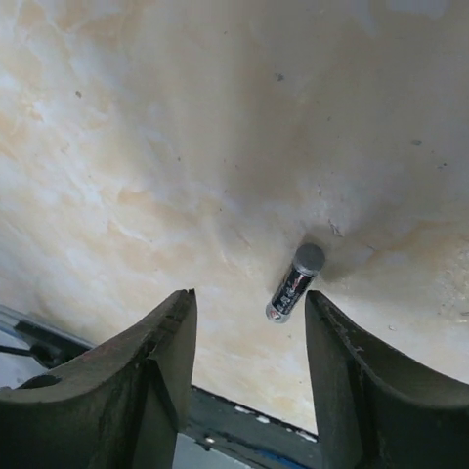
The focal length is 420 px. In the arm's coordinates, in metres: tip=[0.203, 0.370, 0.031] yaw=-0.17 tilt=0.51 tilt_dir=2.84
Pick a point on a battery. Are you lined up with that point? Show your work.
Battery: pixel (309, 258)
Spot straight below the gripper: (269, 265)
Error right in the picture ≈ 0.017 m
Error up in the picture ≈ 0.015 m
Picture right, in the arm's axes = (cos(yaw), sin(yaw)) = (cos(-0.17), sin(-0.17)) = (0.986, -0.169)
Picture up, in the arm's axes = (-sin(yaw), cos(yaw)) = (0.169, 0.986)
Move = error right × picture right + error up × picture up = 0.017 × (0.986, -0.169) + 0.015 × (0.169, 0.986) = (0.019, 0.012) m
Goal = tip + move = (0.203, 0.370) + (0.019, 0.012) = (0.222, 0.382) m
Length of the move = √(0.019² + 0.012²) = 0.022 m
Lined up (within 0.02 m)? 0.022 ≥ 0.02, so no
